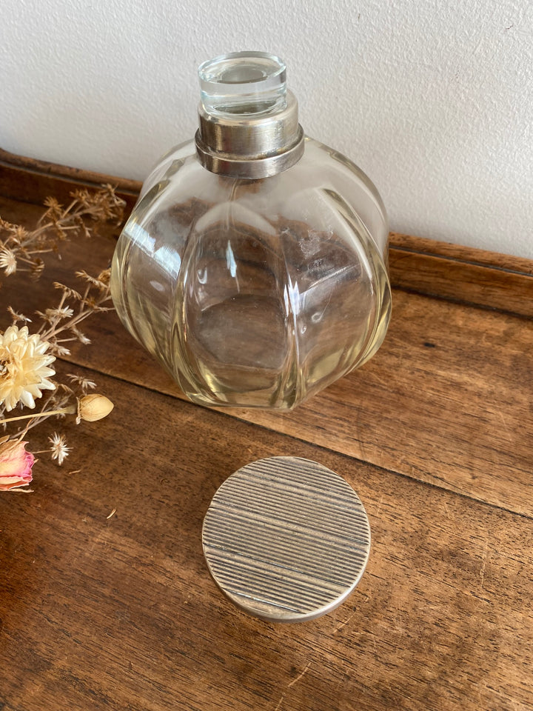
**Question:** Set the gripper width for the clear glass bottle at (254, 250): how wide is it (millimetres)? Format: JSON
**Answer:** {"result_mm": 98}

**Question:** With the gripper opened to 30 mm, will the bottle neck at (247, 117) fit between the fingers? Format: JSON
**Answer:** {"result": false}

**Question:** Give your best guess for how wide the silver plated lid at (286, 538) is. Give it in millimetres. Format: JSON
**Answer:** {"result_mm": 55}

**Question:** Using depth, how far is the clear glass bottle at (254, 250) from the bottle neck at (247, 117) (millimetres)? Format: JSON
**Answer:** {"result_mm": 49}

